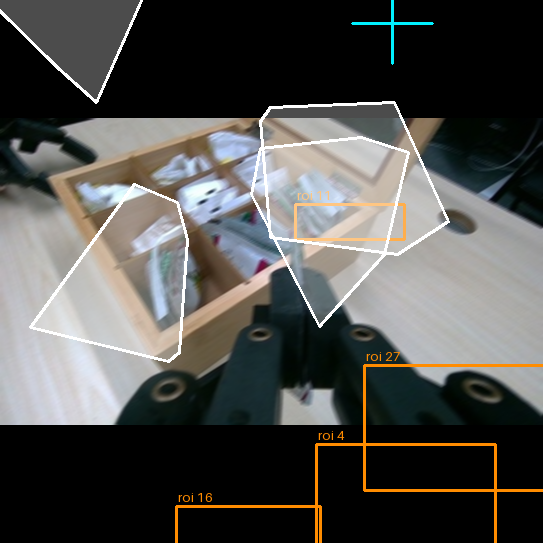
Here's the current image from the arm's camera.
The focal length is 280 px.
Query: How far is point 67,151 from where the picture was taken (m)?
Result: 0.39 m.
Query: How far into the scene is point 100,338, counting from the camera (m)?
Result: 0.25 m.
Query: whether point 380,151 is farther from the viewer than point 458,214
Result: Yes.
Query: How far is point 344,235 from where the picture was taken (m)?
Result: 0.25 m.
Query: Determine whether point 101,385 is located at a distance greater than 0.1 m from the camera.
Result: Yes.
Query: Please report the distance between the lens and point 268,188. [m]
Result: 0.31 m.
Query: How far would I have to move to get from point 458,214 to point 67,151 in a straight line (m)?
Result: 0.56 m.
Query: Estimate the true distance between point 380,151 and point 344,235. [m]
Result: 0.32 m.
